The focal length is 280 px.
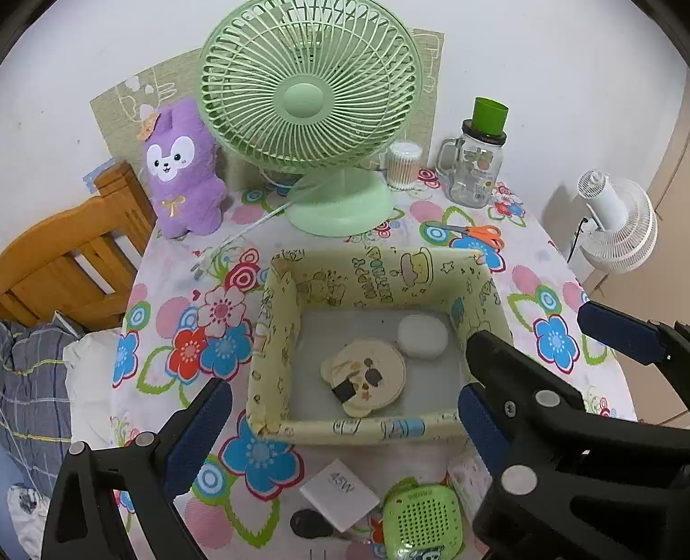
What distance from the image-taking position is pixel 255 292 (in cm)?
34.2

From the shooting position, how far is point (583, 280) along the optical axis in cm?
105.5

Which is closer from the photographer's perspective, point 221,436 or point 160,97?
point 221,436

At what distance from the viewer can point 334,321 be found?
301 millimetres

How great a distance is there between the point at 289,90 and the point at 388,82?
0.277 ft

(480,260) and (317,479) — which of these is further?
(480,260)

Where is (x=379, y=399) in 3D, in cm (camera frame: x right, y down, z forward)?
(3.2, 11.0, 23.9)

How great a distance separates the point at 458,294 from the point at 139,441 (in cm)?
28.4

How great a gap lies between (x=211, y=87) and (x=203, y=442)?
27.6cm

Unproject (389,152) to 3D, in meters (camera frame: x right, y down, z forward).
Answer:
(0.074, -0.216, 0.431)

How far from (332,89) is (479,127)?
25.9 cm

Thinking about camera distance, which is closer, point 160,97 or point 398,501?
point 398,501

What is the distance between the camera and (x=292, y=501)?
0.640 feet

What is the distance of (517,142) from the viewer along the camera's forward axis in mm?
493

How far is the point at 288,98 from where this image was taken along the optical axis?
20.0cm

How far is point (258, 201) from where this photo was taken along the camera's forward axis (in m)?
0.461

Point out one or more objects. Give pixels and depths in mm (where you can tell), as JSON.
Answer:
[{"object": "box", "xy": [376, 275], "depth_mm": 263}, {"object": "glass mug jar", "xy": [474, 170]}, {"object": "flowery tablecloth", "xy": [558, 275], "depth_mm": 349}, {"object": "mint green desk fan", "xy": [310, 107], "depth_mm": 209}, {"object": "green cup", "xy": [490, 116], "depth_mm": 312}, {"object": "purple plush bunny", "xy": [181, 170], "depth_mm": 338}]

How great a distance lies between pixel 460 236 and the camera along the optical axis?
396 mm
